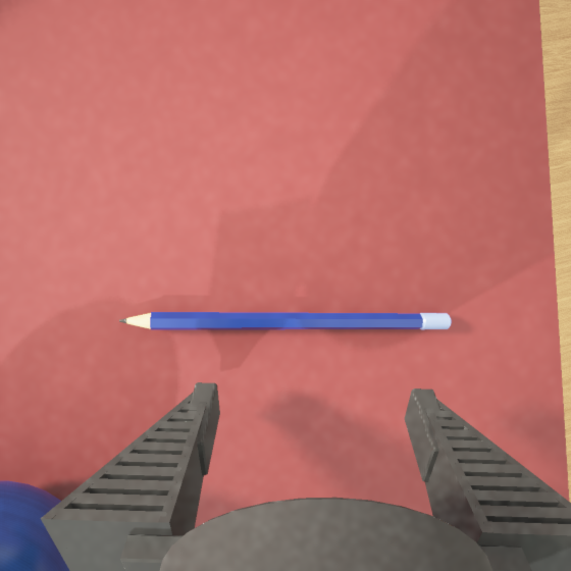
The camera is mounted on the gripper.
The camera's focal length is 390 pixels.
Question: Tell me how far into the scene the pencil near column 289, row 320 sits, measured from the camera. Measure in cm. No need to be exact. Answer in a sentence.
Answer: It's 15 cm away.

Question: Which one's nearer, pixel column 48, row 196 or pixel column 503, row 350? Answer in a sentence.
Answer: Pixel column 48, row 196 is closer.

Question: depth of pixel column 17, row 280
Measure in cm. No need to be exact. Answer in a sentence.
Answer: I'd estimate 14 cm.

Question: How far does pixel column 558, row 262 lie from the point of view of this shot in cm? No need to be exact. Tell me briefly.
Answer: 113 cm.

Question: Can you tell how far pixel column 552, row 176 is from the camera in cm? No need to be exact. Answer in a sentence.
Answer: The depth is 108 cm.

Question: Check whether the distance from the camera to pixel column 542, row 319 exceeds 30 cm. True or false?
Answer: false

